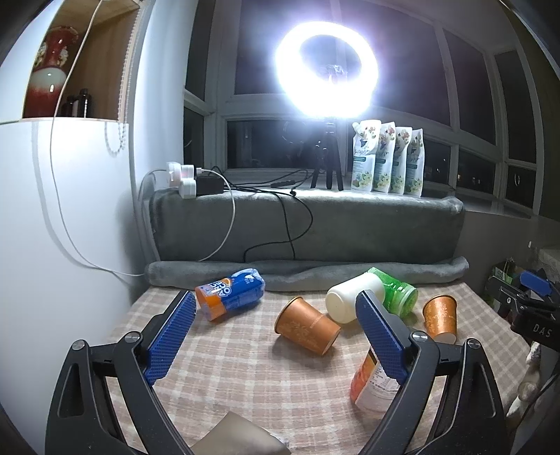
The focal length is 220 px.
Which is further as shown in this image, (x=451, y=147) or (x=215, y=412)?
(x=451, y=147)

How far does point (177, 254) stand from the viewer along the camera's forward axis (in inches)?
18.87

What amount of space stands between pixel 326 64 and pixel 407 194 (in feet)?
1.554

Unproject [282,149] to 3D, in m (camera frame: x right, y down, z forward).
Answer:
(0.040, -0.467, 1.148)

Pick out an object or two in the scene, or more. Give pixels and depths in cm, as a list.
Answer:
- orange-labelled jar [371,385]: 16.7 cm

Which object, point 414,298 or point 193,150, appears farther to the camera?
point 193,150

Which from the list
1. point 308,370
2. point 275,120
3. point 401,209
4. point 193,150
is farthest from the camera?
point 275,120

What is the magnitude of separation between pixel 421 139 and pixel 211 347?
760 millimetres

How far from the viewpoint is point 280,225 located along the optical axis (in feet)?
1.475

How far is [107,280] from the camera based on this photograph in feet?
1.138

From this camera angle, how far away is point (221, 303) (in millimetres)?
338

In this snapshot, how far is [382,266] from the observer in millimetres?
441

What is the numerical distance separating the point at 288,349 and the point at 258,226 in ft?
0.833

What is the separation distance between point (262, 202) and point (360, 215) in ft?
0.691

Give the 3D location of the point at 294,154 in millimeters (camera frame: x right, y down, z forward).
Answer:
(107, -441, 1157)

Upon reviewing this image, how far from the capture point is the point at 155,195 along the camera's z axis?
44.5 centimetres

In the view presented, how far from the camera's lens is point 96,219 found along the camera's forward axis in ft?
1.042

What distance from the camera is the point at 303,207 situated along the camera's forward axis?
0.436 meters
